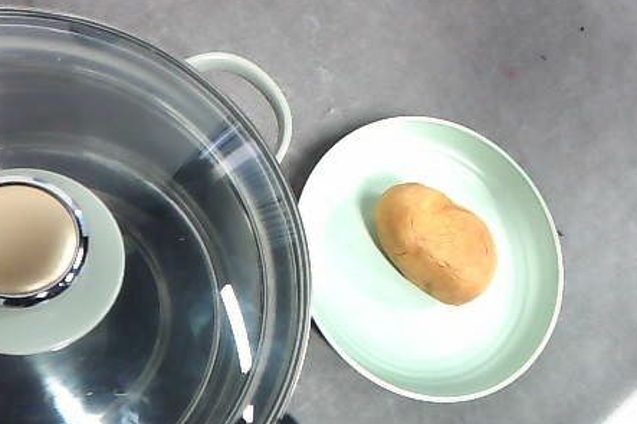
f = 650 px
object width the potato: 2.4 inches.
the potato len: 3.6 inches.
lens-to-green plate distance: 18.3 inches.
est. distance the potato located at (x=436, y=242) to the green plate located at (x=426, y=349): 3.3 inches.
